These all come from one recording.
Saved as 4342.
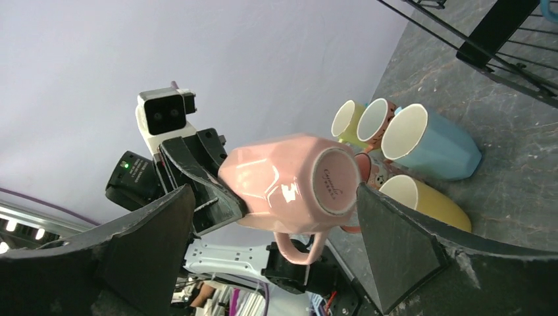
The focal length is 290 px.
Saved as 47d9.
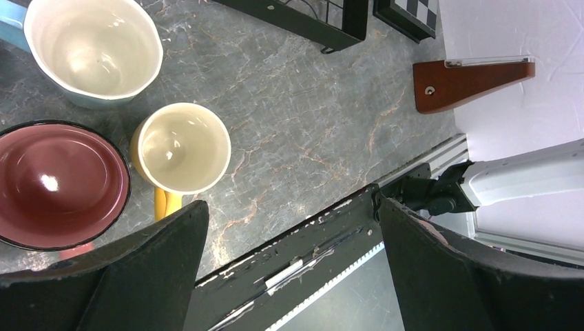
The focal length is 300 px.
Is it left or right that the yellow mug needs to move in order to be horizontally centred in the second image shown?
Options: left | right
right
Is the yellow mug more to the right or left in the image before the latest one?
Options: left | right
right
